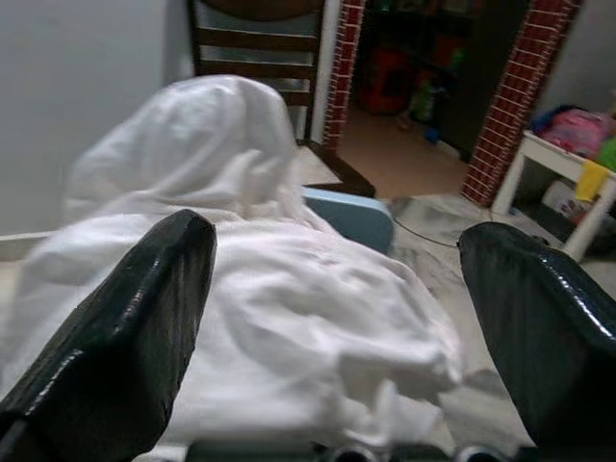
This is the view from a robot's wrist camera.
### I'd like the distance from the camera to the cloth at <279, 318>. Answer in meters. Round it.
0.23 m

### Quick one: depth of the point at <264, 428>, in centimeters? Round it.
20 cm

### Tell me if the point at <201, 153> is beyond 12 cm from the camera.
yep

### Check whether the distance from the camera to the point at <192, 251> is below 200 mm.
yep

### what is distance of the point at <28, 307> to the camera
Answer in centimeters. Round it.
26 cm

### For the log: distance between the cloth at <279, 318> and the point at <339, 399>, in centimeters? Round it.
6 cm

